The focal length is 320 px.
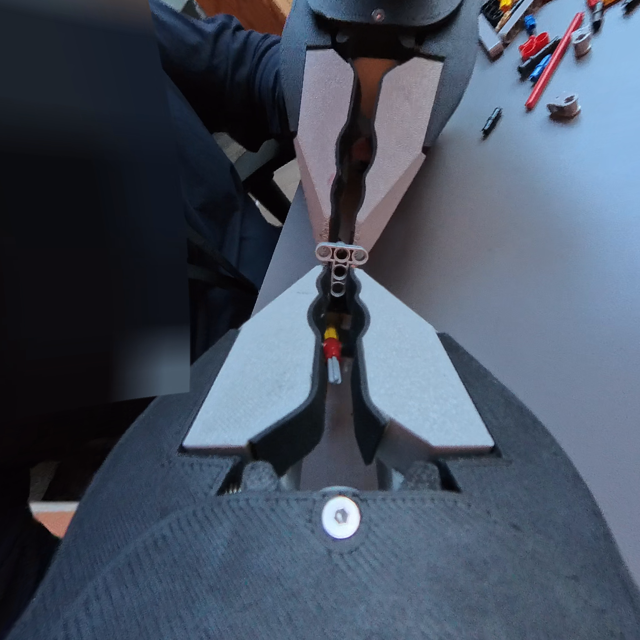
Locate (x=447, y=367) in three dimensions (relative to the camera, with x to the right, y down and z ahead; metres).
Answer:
(0.034, 0.012, 0.082)

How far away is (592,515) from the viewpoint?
5.3cm

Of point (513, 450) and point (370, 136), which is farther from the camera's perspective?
point (370, 136)

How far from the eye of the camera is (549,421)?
0.12 metres

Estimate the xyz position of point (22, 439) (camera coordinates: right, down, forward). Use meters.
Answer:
(-0.237, 0.094, 0.278)

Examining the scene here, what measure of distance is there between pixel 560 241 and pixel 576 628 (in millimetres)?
143

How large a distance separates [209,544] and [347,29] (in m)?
0.19

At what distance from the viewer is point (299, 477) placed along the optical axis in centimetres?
19.1

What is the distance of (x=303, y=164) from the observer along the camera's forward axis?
14.8 centimetres

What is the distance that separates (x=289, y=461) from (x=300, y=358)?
0.03m

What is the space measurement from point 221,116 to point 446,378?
0.43 m

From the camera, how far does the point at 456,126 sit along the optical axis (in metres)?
0.20

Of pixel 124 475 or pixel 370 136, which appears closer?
pixel 124 475

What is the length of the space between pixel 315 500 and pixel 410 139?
143 millimetres

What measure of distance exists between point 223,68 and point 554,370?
42.5 cm

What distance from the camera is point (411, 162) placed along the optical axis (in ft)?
0.44

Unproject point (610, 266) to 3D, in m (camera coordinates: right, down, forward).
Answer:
(0.117, -0.022, 0.118)

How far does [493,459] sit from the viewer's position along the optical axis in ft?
0.20

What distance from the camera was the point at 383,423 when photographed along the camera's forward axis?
7.0 cm

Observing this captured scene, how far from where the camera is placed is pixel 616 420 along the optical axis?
0.10 m
